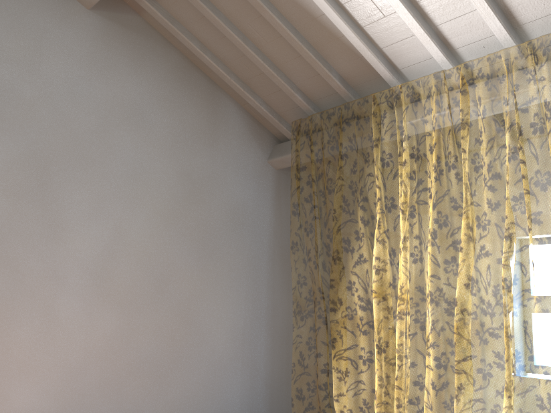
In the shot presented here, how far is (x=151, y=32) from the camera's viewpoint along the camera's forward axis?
15.2 feet

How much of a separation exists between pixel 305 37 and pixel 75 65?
163 centimetres

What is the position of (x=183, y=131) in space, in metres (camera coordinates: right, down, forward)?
(-0.73, -0.60, 4.72)

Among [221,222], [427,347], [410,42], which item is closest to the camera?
[410,42]

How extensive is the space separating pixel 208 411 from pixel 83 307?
1.30 metres

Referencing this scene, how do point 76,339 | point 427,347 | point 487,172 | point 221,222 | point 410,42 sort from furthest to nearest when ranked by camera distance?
1. point 427,347
2. point 487,172
3. point 221,222
4. point 76,339
5. point 410,42

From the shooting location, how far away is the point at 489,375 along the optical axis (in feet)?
37.7

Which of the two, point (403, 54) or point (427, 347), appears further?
point (427, 347)

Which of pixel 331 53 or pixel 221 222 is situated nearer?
pixel 331 53

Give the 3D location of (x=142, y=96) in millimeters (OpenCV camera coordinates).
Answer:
(-1007, -836, 4534)

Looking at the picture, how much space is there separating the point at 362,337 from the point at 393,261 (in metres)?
1.90

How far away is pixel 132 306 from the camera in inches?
169

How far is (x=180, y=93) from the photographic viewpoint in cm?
475

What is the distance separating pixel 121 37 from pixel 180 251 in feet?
5.48

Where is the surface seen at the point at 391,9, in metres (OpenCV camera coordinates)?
(0.71, -1.20, 3.59)

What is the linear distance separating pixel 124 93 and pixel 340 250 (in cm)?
1935

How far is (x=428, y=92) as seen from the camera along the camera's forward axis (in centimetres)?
1309

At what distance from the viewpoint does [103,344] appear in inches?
162

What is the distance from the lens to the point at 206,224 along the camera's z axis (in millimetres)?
4763

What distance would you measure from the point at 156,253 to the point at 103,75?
1.36 m

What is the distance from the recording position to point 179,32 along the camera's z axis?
4.48 m

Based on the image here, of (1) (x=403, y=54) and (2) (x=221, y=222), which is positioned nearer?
(1) (x=403, y=54)

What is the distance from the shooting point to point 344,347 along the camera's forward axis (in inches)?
865
